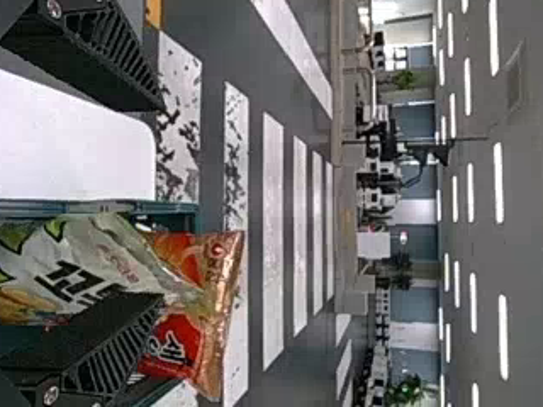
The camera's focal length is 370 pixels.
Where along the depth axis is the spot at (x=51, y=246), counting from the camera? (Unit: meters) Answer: about 0.26 m
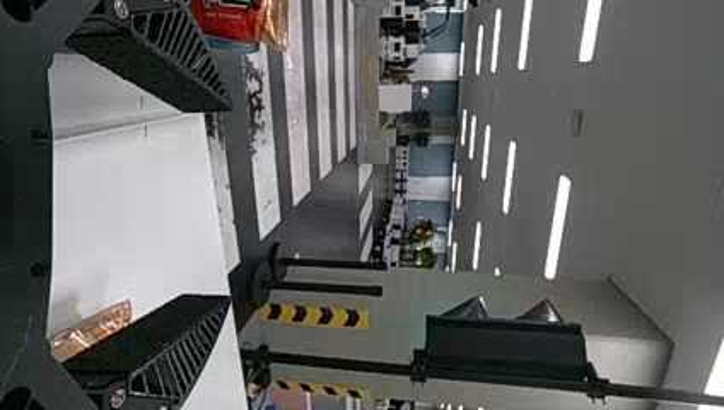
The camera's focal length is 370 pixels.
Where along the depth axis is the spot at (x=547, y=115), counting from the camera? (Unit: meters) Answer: about 4.61 m
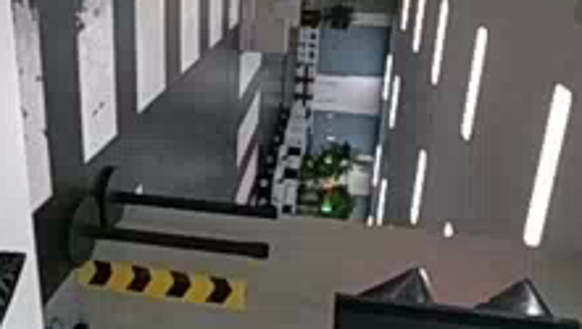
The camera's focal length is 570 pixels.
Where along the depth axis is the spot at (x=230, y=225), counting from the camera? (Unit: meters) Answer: about 3.17 m
